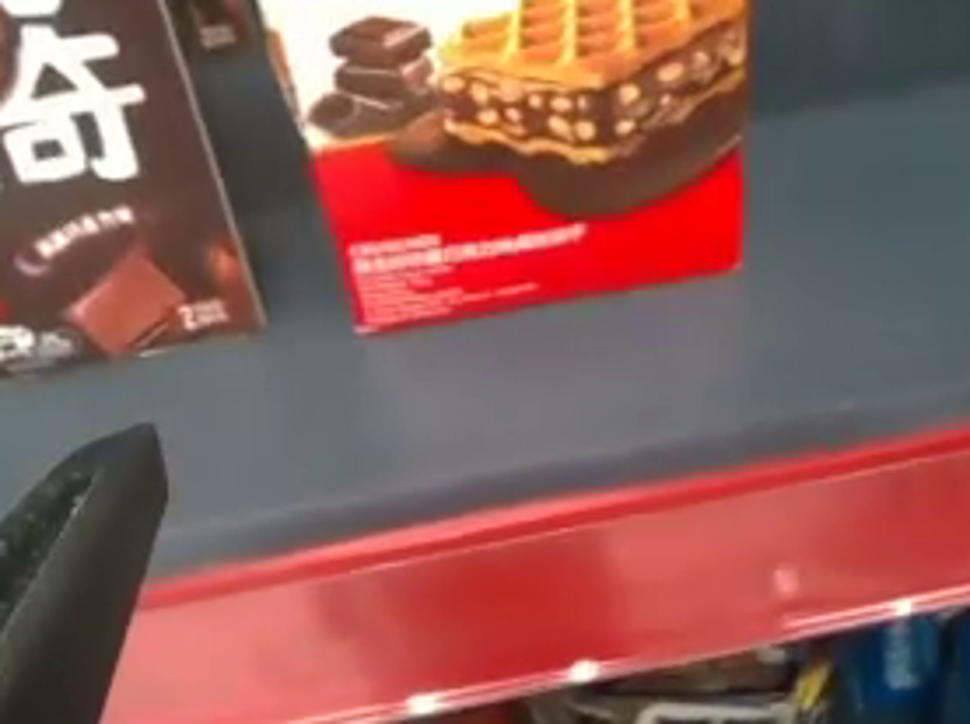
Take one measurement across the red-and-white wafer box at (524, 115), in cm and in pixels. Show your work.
Actual size ~ 9.9 cm
Endpoints: (295, 115), (747, 115)
Size in the image = 747 - 295 = 452 px
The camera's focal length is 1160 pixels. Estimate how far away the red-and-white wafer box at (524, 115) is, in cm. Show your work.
Depth = focal length * actual size / size in the image = 1160 * 9.9 / 452 = 25.4 cm
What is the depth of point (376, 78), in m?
0.241
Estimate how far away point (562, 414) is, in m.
0.256
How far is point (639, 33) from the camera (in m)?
0.241
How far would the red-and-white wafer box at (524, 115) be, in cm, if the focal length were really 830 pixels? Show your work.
Depth = focal length * actual size / size in the image = 830 * 9.9 / 452 = 18.2 cm
